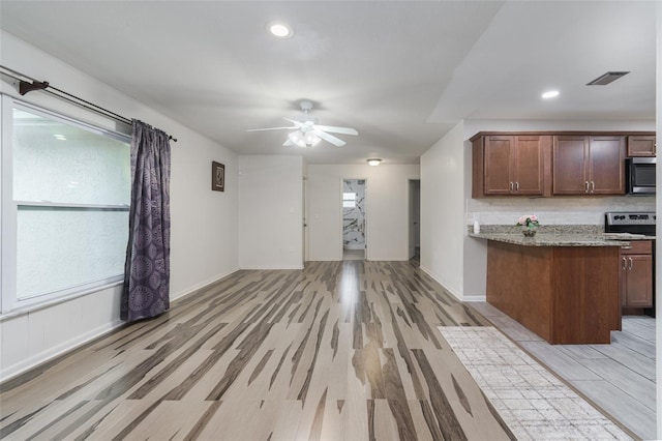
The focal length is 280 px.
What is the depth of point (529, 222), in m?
3.013
